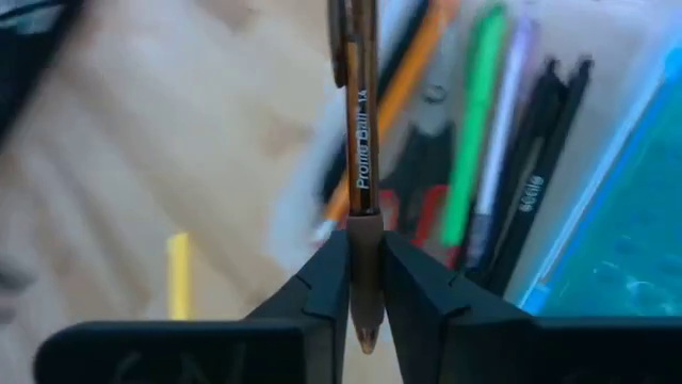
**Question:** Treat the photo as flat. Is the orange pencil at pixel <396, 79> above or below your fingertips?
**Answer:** above

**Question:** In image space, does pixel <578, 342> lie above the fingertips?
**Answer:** no

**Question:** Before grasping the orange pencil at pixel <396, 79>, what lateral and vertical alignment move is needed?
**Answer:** right 1 inch; up 2 inches

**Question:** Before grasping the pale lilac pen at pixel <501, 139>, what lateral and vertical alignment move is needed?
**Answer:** right 3 inches; up 1 inch

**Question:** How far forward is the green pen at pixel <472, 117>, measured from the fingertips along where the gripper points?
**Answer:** 4 inches

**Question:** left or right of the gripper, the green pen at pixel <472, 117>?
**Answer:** right

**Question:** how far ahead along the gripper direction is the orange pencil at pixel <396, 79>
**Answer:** 5 inches

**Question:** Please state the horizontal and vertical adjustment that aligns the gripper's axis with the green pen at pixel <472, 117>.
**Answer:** right 2 inches; up 1 inch

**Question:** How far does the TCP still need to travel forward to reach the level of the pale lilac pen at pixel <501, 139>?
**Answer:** 3 inches

